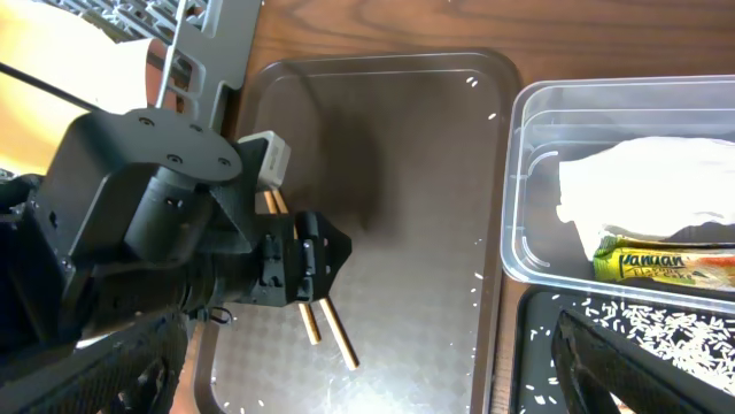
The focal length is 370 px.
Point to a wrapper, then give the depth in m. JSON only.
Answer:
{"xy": [666, 267], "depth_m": 0.262}

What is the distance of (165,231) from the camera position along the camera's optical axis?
0.165 metres

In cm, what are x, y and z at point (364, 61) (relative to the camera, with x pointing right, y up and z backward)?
(0.1, 15.5, -40.1)

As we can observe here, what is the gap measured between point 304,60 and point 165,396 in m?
0.401

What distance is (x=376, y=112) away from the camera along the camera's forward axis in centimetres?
38.9

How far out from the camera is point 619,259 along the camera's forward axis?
0.278 metres

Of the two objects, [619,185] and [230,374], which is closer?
[619,185]

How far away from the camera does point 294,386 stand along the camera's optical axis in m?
0.369

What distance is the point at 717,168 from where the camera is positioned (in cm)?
26.4

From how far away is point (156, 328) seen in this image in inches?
3.29

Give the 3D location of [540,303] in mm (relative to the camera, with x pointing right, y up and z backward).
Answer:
(147, -82, -310)

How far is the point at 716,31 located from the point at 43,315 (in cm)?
48.8

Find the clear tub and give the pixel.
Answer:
[523,246]

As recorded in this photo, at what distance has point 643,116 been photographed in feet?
0.950

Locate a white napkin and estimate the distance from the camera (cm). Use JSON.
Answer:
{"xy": [655, 185], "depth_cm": 27.3}

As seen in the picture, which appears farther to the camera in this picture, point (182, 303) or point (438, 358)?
point (438, 358)

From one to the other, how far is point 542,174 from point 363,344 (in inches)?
8.85

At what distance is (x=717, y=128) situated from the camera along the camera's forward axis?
10.96 inches

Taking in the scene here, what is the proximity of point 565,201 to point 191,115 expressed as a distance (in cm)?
37.1

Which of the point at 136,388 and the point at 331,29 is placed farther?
the point at 331,29
